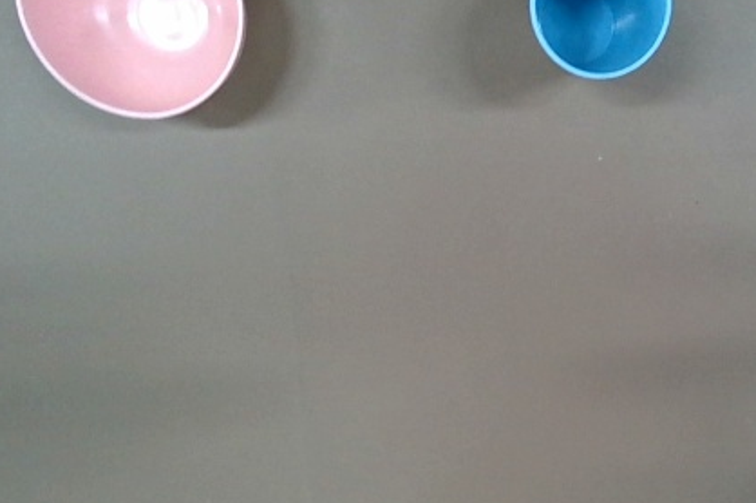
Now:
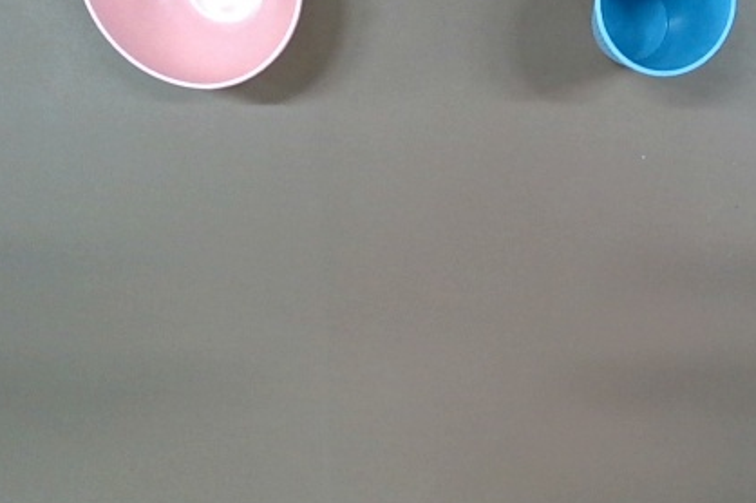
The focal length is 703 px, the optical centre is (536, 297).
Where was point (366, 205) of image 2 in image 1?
[326, 222]
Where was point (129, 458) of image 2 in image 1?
[109, 487]
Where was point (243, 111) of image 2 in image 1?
[198, 136]
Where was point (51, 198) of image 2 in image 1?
[14, 234]
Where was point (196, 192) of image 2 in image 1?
[157, 220]
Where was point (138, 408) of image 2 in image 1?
[115, 436]
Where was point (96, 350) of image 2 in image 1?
[69, 381]
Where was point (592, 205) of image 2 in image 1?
[552, 209]
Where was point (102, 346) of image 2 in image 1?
[75, 377]
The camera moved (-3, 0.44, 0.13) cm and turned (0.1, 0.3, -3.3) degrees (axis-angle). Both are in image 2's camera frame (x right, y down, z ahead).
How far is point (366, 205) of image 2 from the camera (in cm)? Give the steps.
In image 1: (326, 222)
Lens distortion: small
Corrected for the turn = (326, 222) rotated by (-0.1, -0.3, 3.3) degrees = (327, 211)
Shift in x = 327 - 366 = -39 px
Pixels from centre = 327 - 536 = -209 px
Depth = (focal length * move right - pixels from centre * move ahead) / shift = (703 * (-3) - (-209) * 0.13) / (-39) = (-2109 - (-27.17)) / (-39) = -2081.83 / (-39) = 53.4 cm
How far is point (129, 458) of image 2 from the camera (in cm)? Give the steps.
In image 1: (109, 487)
Lens distortion: small
Corrected for the turn = (109, 487) rotated by (-0.1, -0.3, 3.3) degrees = (93, 464)
Shift in x = 93 - 129 = -36 px
Pixels from centre = 93 - 536 = -443 px
Depth = (focal length * move right - pixels from centre * move ahead) / shift = (703 * (-3) - (-443) * 0.13) / (-36) = (-2109 - (-57.59)) / (-36) = -2051.41 / (-36) = 57.0 cm
